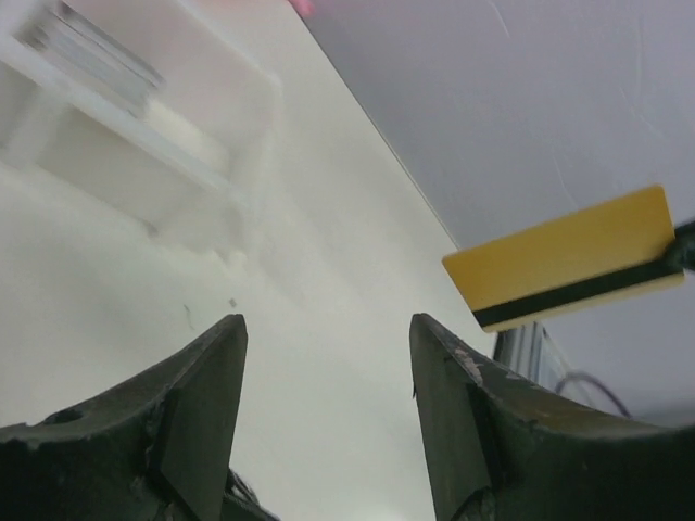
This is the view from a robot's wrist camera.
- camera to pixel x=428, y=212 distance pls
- It's 60.1 cm away.
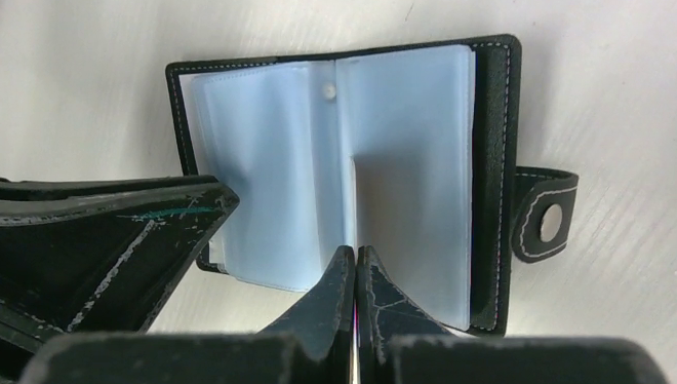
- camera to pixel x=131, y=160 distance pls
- It's 24.3 cm away.
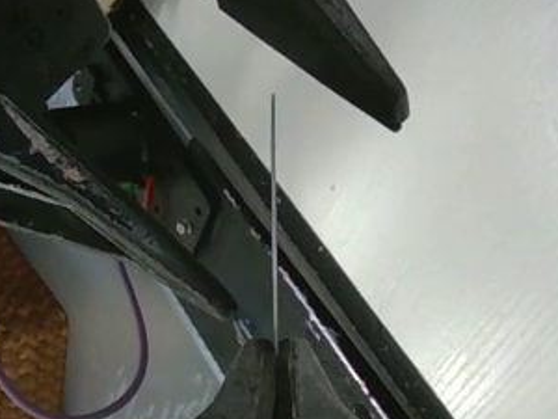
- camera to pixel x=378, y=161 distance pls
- It's 42.0 cm away.
